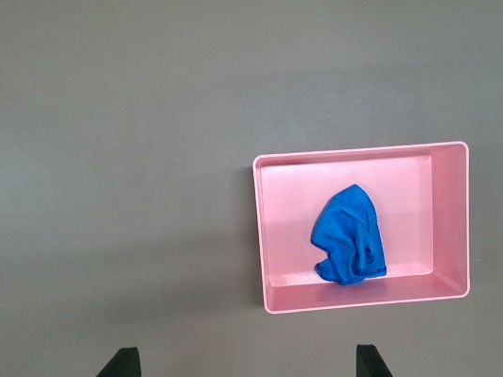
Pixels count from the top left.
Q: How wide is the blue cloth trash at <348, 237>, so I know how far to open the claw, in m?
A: 0.116 m
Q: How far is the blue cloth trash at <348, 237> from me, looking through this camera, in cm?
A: 62.0 cm
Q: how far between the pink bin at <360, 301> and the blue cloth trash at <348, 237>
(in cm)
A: 10.9 cm
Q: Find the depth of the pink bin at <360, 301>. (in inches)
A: 22.7 in
